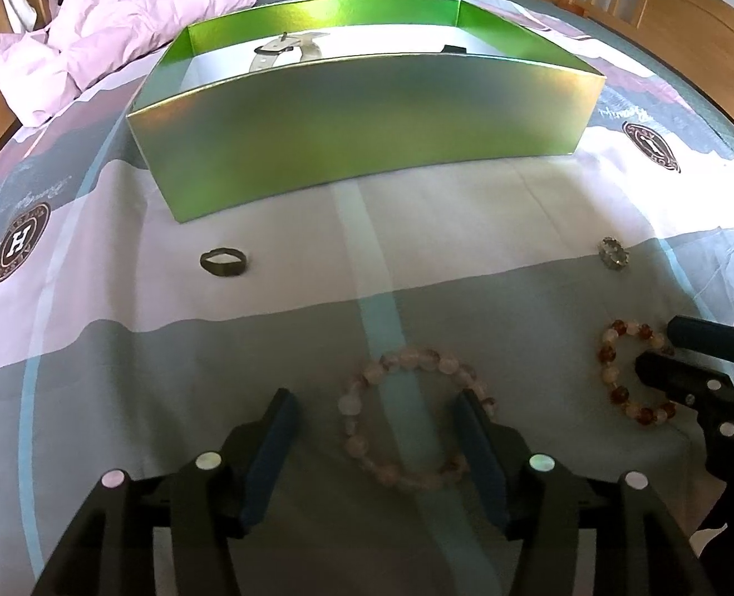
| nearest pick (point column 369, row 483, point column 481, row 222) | Point column 369, row 483 |
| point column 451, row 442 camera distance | 0.113 m |
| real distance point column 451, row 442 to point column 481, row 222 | 0.110 m |
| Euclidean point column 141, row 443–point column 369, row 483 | 0.091 m |
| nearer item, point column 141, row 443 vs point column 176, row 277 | Point column 141, row 443 |
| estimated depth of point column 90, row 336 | 0.122 m |
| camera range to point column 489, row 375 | 0.126 m |
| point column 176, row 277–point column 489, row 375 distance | 0.147 m |
